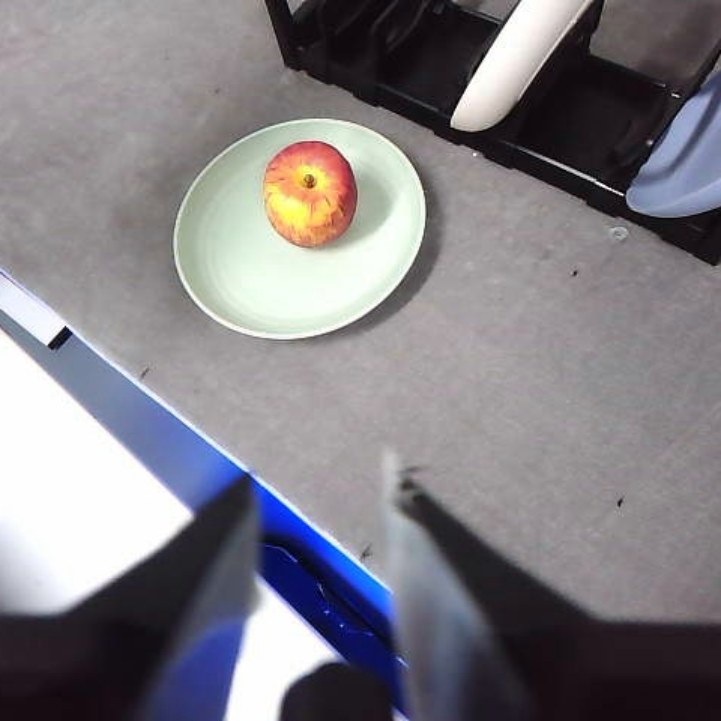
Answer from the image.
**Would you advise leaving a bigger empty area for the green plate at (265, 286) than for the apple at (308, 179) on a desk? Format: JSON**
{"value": "yes"}

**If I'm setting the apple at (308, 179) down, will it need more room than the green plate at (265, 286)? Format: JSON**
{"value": "no"}

